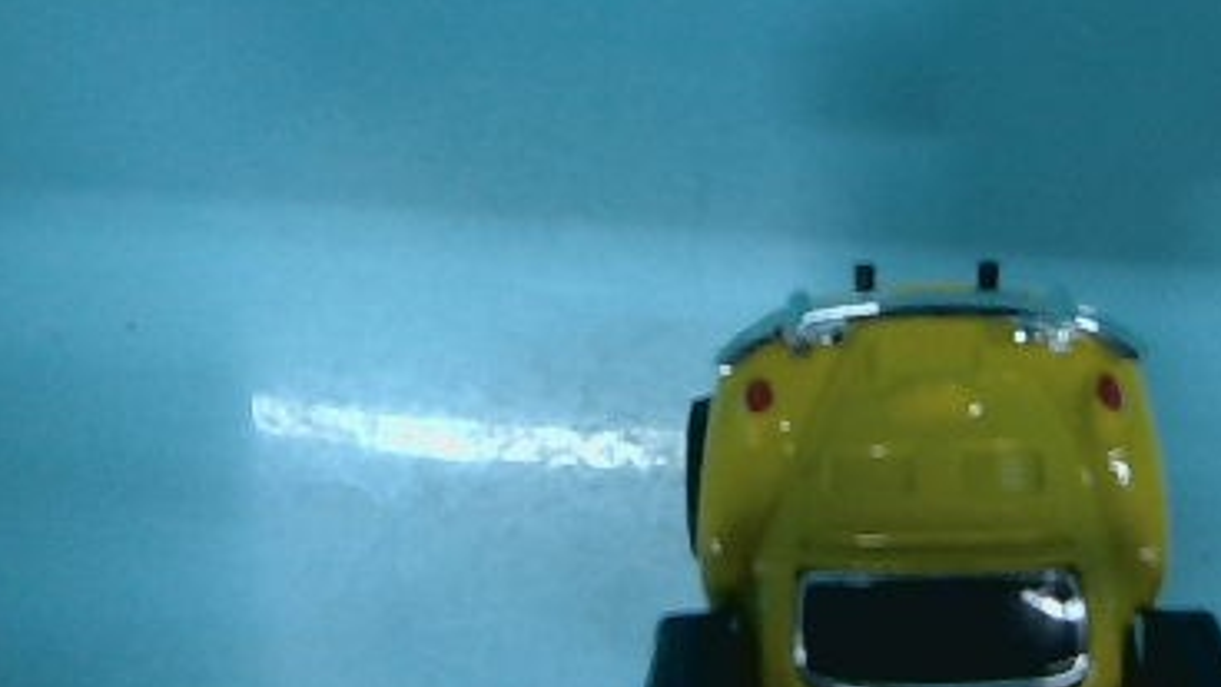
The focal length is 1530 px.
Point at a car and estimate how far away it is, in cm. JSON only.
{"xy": [924, 479], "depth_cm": 14.4}
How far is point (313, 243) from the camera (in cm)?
20.2
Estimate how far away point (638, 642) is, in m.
0.224
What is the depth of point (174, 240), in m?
0.204
